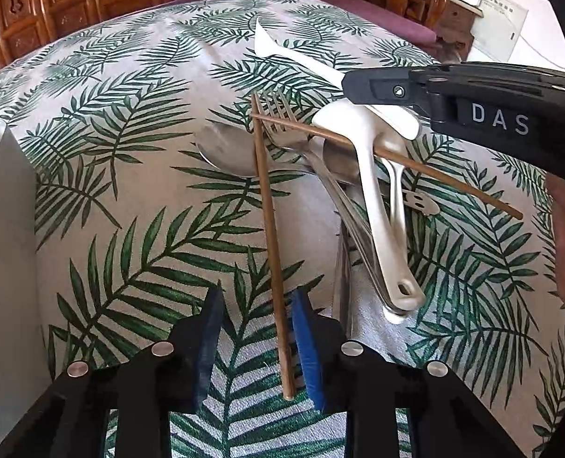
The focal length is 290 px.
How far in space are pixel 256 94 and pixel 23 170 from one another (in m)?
0.195

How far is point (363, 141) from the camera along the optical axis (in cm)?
16.8

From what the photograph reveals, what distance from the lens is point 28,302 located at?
0.098 meters

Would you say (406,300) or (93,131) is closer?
(406,300)

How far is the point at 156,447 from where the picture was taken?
0.138 ft

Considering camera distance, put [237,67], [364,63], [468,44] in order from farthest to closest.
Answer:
[468,44] → [364,63] → [237,67]

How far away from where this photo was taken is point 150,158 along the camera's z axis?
0.174 metres

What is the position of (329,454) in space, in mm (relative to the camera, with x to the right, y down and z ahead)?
(23, 96, 94)

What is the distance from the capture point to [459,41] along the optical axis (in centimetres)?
111.2

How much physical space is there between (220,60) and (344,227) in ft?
0.746

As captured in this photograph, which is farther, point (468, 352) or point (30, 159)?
point (30, 159)

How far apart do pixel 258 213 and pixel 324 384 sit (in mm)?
105

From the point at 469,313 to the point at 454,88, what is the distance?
0.126m

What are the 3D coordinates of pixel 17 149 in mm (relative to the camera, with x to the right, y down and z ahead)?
(-177, -53, 125)

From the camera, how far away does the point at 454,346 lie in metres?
0.125

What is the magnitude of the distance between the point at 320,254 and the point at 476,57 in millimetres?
1859

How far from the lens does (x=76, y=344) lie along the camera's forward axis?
4.12 inches

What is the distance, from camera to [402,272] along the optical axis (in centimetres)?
12.9

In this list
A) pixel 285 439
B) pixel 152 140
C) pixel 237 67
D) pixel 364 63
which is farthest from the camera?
pixel 364 63

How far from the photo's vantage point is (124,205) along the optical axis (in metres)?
0.151

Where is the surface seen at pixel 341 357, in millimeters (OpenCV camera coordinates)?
(17, 37, 75)

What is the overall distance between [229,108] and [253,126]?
3.6 centimetres

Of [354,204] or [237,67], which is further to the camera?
[237,67]
